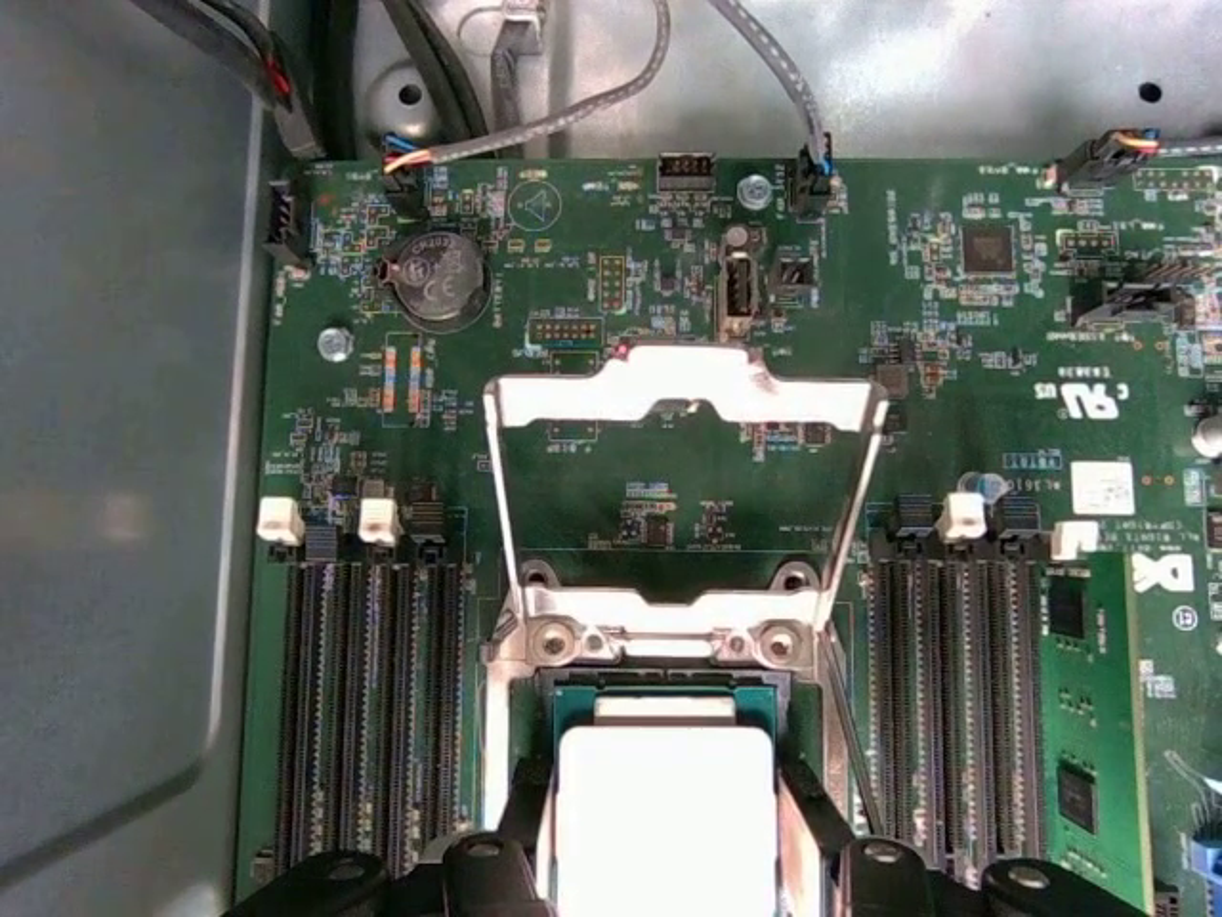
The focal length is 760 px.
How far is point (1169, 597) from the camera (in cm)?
15.9
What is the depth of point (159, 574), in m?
0.14
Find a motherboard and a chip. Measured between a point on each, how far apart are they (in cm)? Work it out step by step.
Motherboard: pixel (1033, 669), depth: about 15.3 cm
Chip: pixel (986, 239), depth: about 16.9 cm
Offset across the image: about 9.3 cm
Depth offset = 16.9 - 15.3 = 1.6 cm
Total distance = sqrt(offset across the image^2 + depth offset^2) = sqrt(9.3^2 + 1.6^2) = 9.4 cm
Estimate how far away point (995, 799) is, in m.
0.15
